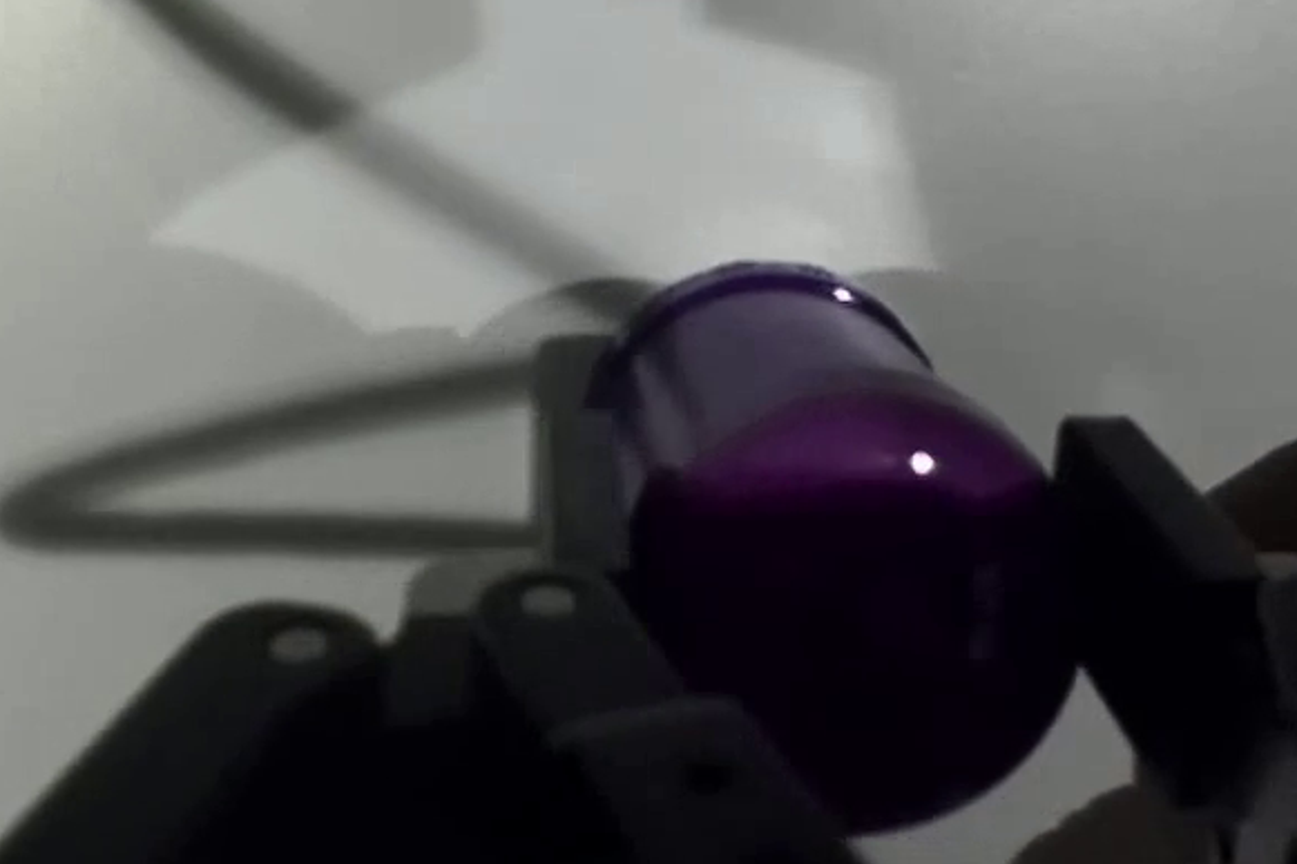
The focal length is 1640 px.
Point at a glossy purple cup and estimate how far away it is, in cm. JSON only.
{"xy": [842, 617], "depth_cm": 15.2}
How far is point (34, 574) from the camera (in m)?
0.21
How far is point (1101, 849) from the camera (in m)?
0.22
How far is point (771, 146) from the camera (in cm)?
19.6
